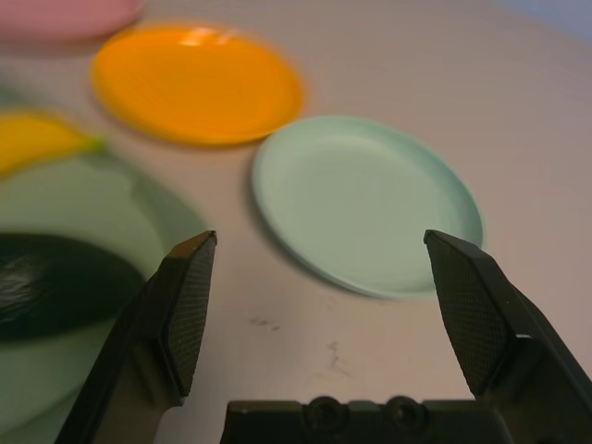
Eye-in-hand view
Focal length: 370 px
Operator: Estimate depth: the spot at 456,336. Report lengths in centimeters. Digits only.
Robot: 10.3
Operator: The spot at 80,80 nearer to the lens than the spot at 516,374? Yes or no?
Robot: No.
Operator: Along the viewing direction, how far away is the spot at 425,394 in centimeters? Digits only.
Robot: 22.1
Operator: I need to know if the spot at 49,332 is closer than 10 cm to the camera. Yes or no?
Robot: No.
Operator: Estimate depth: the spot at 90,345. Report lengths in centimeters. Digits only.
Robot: 19.1
